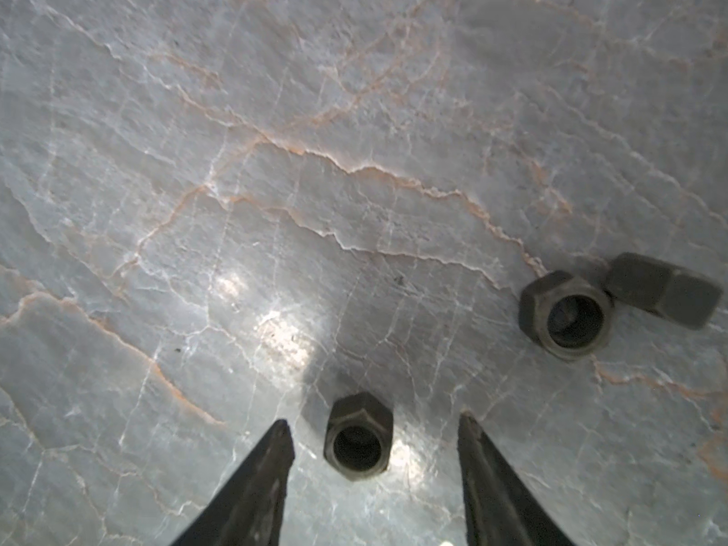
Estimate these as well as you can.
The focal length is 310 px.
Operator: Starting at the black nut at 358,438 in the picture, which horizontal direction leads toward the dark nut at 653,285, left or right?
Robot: Right.
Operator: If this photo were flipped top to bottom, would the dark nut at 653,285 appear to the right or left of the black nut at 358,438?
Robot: Right.
